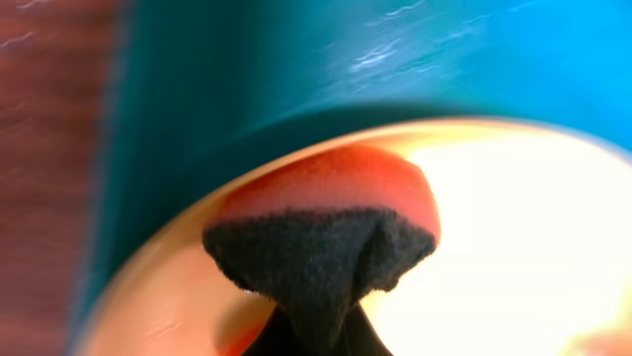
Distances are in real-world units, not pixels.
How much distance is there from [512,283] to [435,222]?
1.84 inches

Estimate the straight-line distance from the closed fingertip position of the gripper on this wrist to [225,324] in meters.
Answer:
0.034

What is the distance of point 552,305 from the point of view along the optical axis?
120mm

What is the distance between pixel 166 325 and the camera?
0.340 ft

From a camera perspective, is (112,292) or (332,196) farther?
(112,292)

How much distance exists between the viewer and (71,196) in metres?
0.086

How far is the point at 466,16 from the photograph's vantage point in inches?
3.14

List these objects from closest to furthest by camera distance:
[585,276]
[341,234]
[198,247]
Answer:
1. [341,234]
2. [198,247]
3. [585,276]

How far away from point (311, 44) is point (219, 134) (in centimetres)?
3.3

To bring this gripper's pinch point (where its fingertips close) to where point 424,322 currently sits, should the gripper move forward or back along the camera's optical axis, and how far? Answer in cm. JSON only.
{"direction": "forward", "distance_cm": 2.0}

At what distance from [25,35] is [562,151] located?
0.482ft

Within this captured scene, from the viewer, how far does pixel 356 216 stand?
0.251 feet

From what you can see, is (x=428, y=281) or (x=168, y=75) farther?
(x=428, y=281)

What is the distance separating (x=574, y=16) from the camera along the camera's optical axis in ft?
0.273

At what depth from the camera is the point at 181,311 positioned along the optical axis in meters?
0.102

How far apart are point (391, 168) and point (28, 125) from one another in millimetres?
93

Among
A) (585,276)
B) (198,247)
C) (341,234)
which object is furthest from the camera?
(585,276)

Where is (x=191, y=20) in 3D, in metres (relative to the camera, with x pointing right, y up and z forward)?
(-0.029, 0.037, 0.074)

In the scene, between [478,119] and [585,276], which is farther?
[585,276]

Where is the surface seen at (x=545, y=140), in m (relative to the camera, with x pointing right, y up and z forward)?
(0.070, 0.012, 0.097)

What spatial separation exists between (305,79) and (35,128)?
69mm

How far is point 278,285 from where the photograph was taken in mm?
72

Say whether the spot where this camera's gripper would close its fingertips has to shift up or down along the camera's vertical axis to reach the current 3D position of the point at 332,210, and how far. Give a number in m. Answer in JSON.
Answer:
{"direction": "up", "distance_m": 0.026}

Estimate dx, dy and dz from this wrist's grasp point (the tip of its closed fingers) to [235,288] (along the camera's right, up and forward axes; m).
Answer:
(-0.025, -0.001, 0.006)

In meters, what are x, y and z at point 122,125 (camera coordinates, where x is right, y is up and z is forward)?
(-0.049, 0.014, 0.081)

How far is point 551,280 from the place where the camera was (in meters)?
0.116

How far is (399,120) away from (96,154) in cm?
8.1
